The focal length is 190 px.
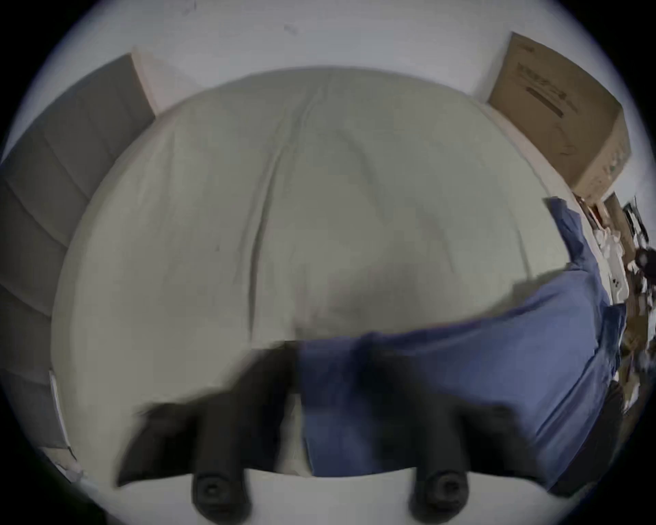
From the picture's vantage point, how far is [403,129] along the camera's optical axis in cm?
21.2

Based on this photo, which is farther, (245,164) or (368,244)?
(245,164)

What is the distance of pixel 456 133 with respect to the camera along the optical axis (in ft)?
0.742

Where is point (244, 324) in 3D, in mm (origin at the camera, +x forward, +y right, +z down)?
(113, -53, 39)

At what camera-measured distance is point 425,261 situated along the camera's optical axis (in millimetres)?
130

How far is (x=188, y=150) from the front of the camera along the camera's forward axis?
0.207m

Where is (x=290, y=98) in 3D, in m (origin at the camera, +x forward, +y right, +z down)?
(0.266, -0.069, -0.299)

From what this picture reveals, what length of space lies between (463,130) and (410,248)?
308 millimetres

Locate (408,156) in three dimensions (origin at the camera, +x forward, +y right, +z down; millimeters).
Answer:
(183, 89, -119)

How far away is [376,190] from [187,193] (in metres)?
0.191

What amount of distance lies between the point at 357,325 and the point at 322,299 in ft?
0.089

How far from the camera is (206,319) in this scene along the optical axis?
0.113m

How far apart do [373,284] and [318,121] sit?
0.227 metres

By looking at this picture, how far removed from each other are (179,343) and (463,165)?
1.114 ft

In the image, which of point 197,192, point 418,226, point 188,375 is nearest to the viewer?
point 188,375

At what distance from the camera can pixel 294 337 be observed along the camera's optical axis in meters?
0.110

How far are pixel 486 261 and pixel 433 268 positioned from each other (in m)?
0.058

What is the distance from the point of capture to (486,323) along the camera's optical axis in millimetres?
108

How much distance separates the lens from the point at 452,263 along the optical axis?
0.130 m

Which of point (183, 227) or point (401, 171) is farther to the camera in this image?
point (401, 171)

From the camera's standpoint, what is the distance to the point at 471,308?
0.115 m

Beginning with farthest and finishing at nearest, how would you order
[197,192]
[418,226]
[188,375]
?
[197,192], [418,226], [188,375]

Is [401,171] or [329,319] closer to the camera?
[329,319]
